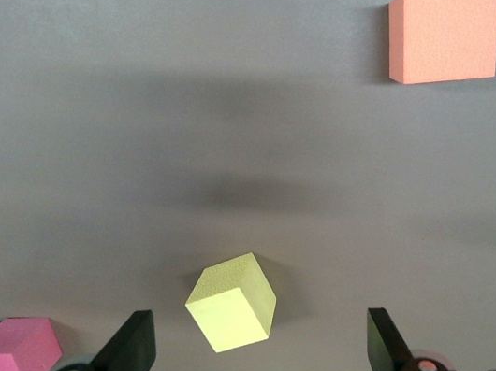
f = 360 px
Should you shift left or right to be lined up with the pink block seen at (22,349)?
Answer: left
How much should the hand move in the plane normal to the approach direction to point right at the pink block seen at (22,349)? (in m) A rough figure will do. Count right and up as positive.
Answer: -0.29, -0.16
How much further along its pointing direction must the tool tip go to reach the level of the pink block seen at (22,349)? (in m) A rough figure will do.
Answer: 0.23
